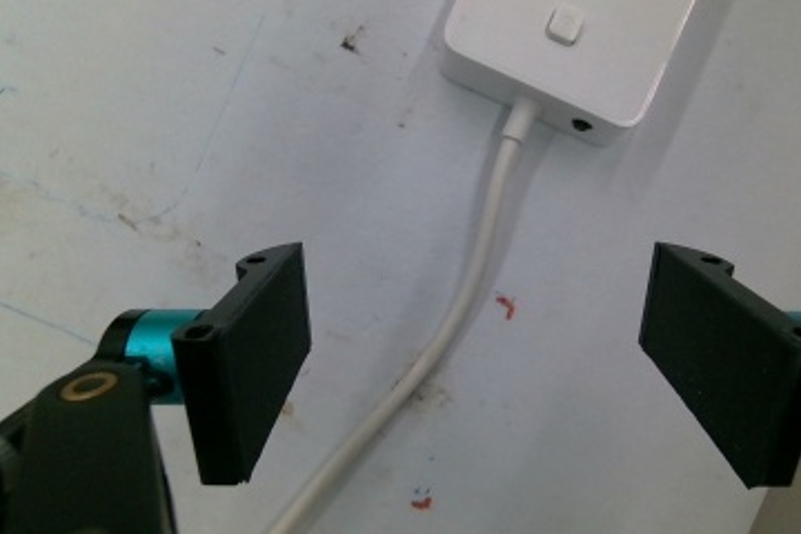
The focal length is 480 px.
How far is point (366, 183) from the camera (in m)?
0.215
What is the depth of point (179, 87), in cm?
21.4
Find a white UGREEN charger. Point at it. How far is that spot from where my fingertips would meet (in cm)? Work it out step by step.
Where the fingertips would meet: pixel (475, 299), depth ~ 11.4 cm
White UGREEN charger: pixel (577, 52), depth ~ 18.7 cm
Ahead = object depth - fingertip depth = 18.7 - 11.4 = 7.3 cm
Right of the fingertips ~ 4.6 cm
Down from the fingertips ~ -9.1 cm
Distance = sqrt(ahead**2 + right**2 + down**2) = sqrt(7.3**2 + 4.6**2 + (-9.1)**2) = 12.5 cm
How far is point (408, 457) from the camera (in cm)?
21.7
